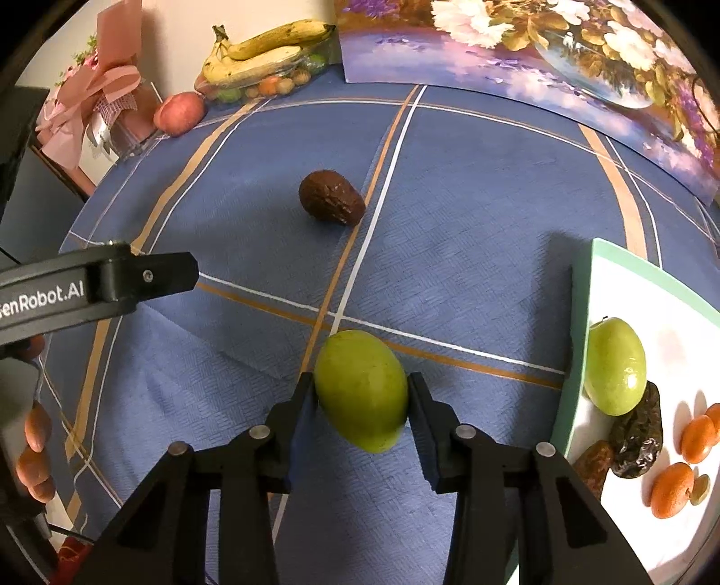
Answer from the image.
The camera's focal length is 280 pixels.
Prompt: Which object lies further away from the lens, the green mango at 361,389 or the dark brown avocado at 330,196?
Response: In terms of distance to the camera, between the green mango at 361,389 and the dark brown avocado at 330,196 the larger belongs to the dark brown avocado.

Prompt: Which is nearer to the camera, would you say: the point at 470,390 or the point at 230,289?
Response: Between the point at 470,390 and the point at 230,289, the one more in the foreground is the point at 470,390.

Prompt: How much distance separates the camera from the point at 474,92?
Response: The point at 474,92 is at a depth of 8.6in.

Prompt: How far away does the point at 330,239 sit from the point where this was shot?
Response: The point at 330,239 has a depth from the camera of 6.5in.

Prompt: What's the distance from my viewpoint to the point at 386,460?
Response: The z-distance from the camera to the point at 386,460 is 4.6in.

Prompt: From where this photo was taken, how far away is the point at 174,182?
Response: The point at 174,182 appears at a camera distance of 9.2in.

